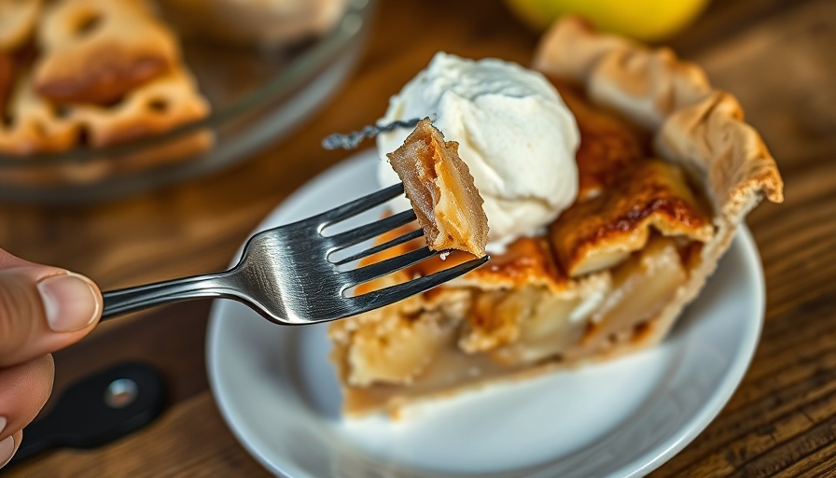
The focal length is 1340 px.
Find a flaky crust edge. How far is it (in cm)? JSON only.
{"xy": [675, 136], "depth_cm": 41.3}
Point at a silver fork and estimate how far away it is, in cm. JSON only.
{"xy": [303, 271], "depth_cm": 35.9}
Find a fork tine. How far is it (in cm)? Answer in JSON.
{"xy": [412, 286], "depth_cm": 35.9}
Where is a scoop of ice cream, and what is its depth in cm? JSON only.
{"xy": [496, 138], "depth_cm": 37.9}
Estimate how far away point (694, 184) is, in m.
0.409
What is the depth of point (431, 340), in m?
0.416
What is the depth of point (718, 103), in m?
0.411
